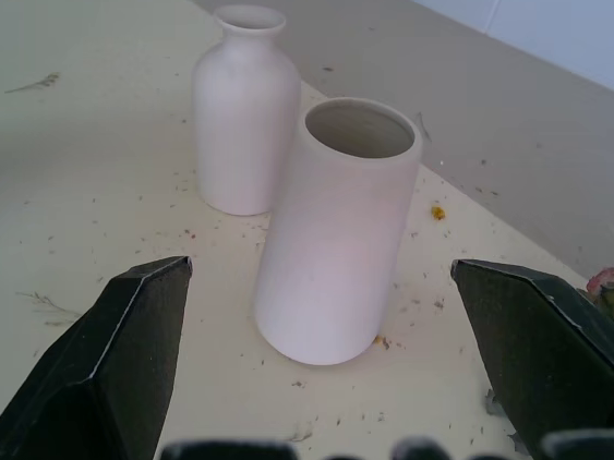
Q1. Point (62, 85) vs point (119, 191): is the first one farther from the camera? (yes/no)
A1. Yes.

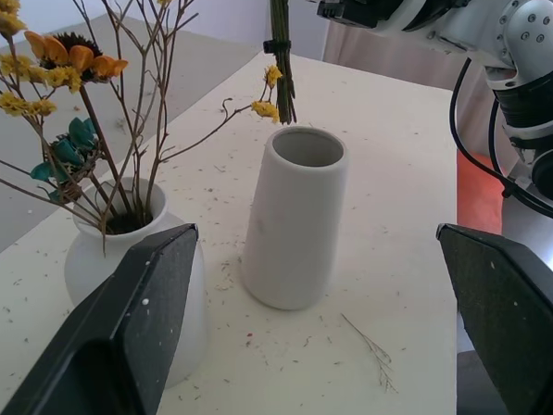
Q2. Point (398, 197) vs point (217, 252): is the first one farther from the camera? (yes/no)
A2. Yes.

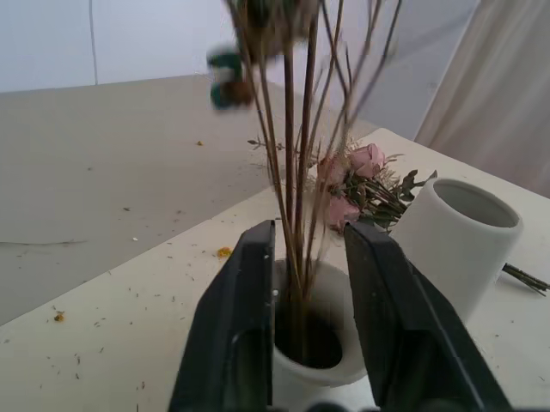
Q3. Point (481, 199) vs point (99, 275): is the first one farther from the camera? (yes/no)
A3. No.

